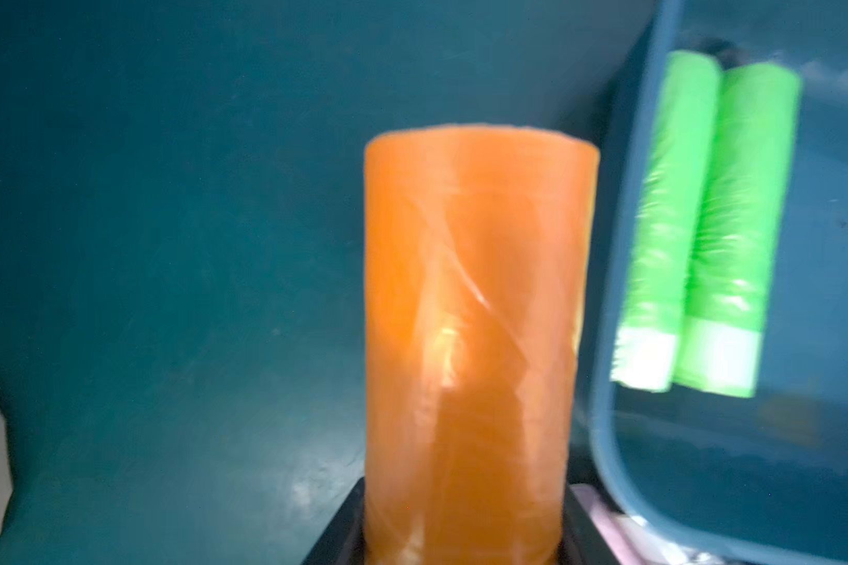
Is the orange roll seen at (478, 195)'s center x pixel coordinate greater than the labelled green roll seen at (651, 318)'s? no
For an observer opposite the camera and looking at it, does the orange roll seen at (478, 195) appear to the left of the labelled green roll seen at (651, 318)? no
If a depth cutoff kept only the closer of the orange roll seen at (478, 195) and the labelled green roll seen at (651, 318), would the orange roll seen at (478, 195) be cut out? no
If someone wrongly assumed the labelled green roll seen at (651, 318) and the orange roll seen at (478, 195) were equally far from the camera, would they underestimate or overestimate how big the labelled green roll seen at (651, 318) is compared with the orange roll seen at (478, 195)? underestimate
